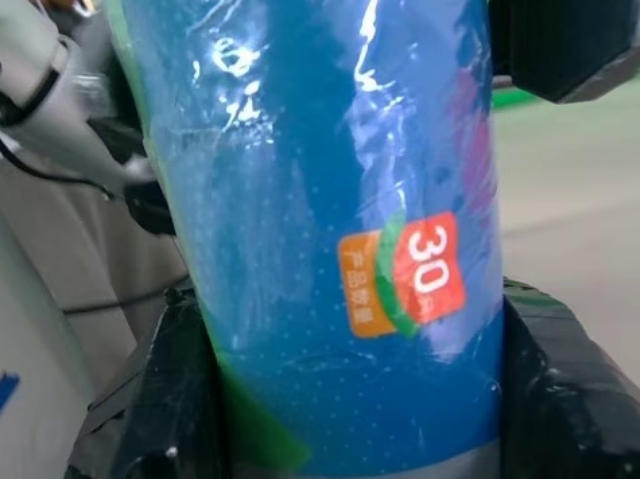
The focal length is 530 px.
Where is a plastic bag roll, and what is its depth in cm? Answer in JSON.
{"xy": [311, 53], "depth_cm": 5.6}
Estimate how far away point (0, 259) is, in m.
0.226
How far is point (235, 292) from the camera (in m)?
0.064
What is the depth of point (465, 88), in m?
0.061
